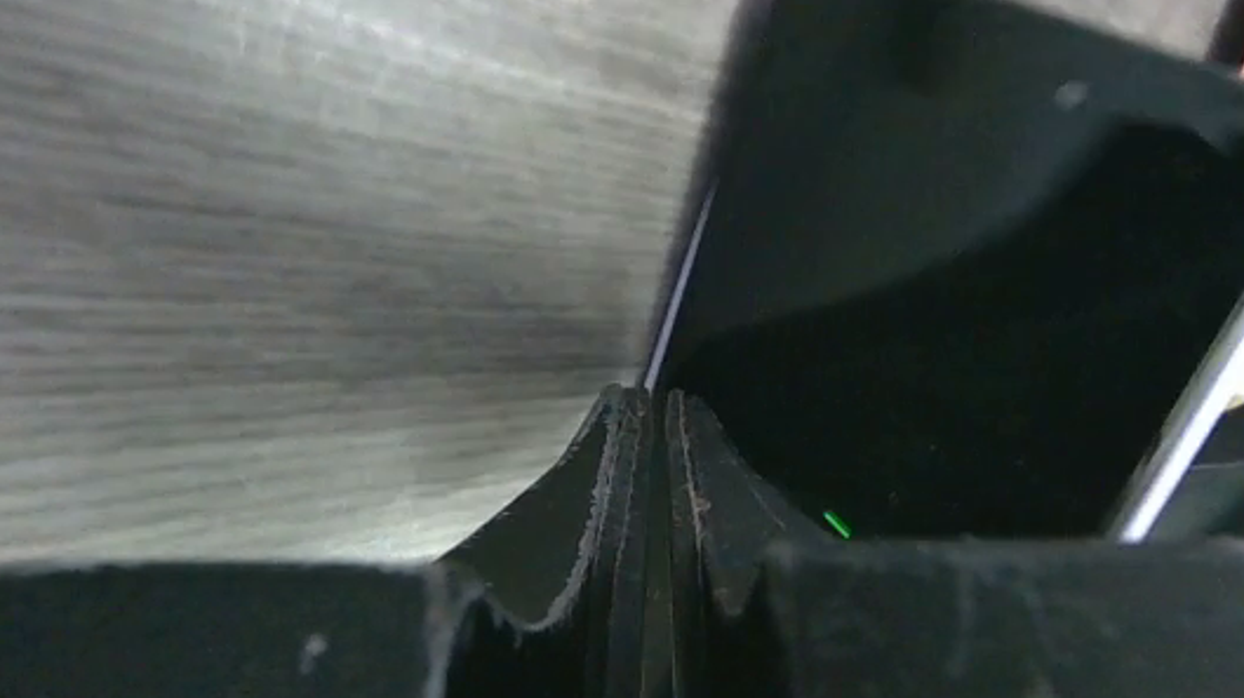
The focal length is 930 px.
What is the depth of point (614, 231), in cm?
13.6
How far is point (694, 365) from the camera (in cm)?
15.3
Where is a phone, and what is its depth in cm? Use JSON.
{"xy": [993, 229], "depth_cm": 12.6}
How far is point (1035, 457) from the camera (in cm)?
12.5
